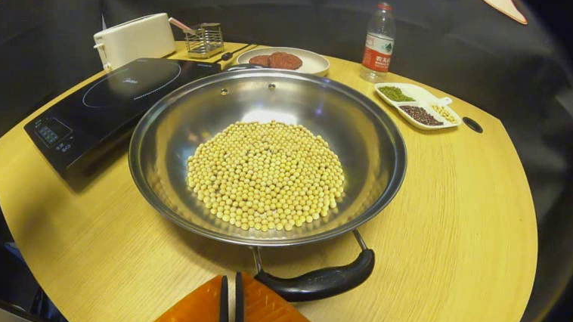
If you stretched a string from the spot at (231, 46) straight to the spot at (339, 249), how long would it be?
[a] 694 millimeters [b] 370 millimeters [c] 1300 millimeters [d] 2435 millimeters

[a] 694 millimeters

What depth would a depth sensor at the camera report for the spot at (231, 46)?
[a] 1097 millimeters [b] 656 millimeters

[b] 656 millimeters

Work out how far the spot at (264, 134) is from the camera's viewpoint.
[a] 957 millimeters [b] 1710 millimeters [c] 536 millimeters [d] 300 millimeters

[d] 300 millimeters

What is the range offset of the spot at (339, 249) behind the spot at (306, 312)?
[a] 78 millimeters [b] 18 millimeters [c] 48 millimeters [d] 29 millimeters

[c] 48 millimeters

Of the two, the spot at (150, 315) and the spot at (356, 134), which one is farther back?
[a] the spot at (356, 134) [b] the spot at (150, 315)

[a] the spot at (356, 134)

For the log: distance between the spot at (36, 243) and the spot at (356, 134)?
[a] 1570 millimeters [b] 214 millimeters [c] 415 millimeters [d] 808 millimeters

[c] 415 millimeters

